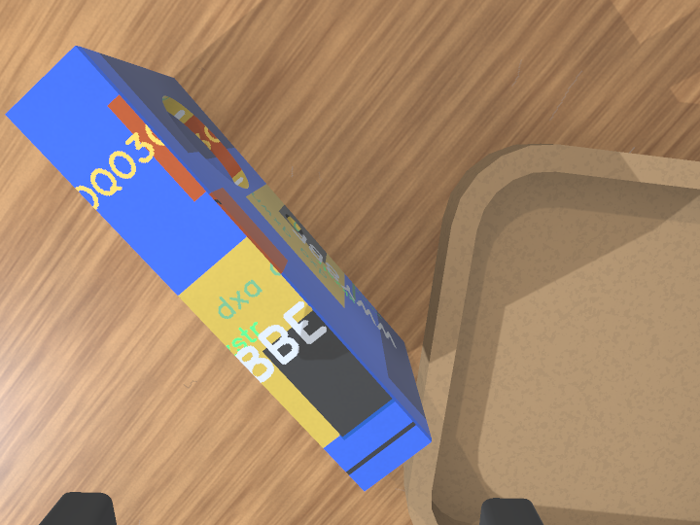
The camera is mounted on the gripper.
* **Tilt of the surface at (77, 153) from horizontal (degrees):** 0
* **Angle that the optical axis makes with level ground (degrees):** 77
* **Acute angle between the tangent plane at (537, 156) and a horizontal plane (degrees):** 0
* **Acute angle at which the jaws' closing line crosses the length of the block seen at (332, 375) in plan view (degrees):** 50
